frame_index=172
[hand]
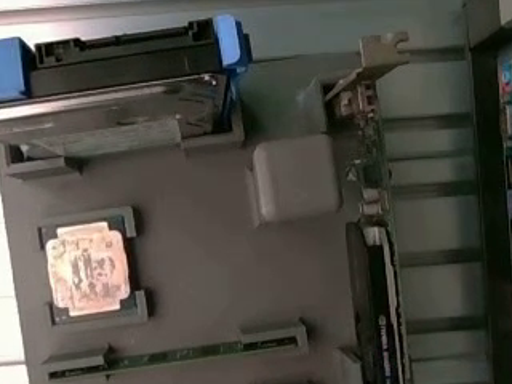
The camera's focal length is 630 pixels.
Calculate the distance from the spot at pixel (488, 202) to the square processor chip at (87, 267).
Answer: 22.7 centimeters
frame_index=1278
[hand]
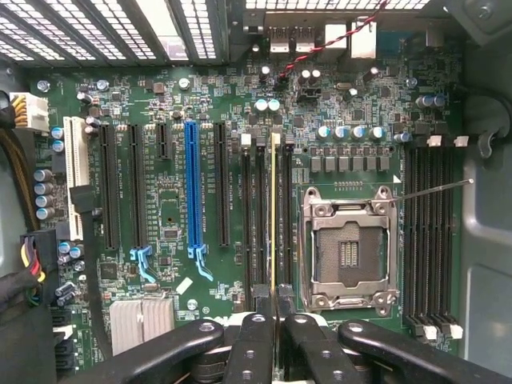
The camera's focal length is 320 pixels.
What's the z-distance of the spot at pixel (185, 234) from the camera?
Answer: 23.8 centimeters
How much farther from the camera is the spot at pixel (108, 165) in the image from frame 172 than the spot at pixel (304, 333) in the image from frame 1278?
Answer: 25.5 centimeters
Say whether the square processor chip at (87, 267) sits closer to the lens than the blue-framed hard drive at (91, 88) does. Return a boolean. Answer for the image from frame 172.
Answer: false
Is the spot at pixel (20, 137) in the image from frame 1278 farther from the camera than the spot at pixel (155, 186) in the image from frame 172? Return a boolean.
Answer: false
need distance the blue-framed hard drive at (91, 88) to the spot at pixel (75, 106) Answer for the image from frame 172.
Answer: 0.9 centimeters
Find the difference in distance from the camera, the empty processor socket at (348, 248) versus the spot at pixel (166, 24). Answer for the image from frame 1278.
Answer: 7.2 centimeters
